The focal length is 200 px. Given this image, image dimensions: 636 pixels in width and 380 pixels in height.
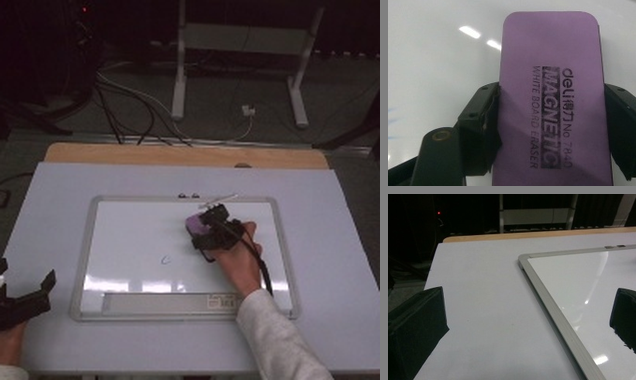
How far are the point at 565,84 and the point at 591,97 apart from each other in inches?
0.47

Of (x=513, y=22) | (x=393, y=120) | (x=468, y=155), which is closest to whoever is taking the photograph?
(x=468, y=155)

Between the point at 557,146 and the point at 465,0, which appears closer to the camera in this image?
the point at 557,146

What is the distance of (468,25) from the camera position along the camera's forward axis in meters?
0.142

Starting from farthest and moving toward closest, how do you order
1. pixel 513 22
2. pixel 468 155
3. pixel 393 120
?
pixel 393 120 > pixel 513 22 > pixel 468 155

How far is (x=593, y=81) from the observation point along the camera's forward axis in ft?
0.272

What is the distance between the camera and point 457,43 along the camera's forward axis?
0.454ft

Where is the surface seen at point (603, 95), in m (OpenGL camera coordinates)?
(0.038, -0.001, -0.081)

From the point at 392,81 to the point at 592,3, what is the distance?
144 mm

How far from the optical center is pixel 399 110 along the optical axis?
12.9cm

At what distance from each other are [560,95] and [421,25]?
0.113 metres

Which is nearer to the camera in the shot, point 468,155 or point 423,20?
point 468,155

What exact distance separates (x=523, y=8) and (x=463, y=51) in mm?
51

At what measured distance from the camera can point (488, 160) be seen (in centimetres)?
7.5

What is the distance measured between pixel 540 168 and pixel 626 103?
0.040 meters

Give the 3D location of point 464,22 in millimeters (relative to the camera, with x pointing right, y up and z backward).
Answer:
(-33, 49, -142)

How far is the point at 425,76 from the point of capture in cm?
13.4

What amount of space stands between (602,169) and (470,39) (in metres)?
0.110

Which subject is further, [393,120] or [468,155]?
[393,120]

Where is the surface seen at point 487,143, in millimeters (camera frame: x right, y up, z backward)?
(-8, -18, -73)

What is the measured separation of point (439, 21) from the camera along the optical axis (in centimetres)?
14.5

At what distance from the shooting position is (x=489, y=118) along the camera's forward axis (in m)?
0.075

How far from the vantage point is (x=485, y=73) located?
0.131 metres
